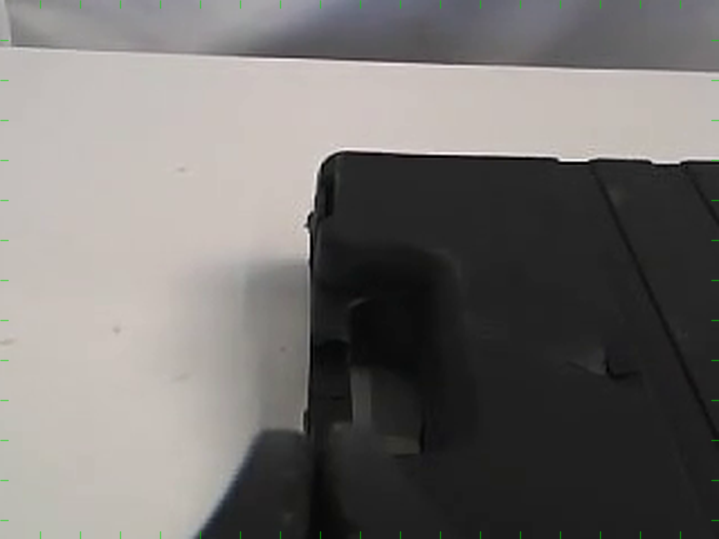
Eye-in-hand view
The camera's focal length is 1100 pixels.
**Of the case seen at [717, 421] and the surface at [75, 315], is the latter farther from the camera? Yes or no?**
yes

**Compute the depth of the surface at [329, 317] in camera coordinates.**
386 millimetres, roughly.

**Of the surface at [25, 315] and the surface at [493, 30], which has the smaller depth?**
The surface at [25, 315], by the look of it.

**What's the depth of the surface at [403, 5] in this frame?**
The camera is 869 millimetres from the surface at [403, 5].

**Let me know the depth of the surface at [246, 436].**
The camera is 392 millimetres from the surface at [246, 436].

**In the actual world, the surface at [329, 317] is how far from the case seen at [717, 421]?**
Looks like 131 millimetres.

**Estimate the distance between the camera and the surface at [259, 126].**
It's 602 millimetres away.

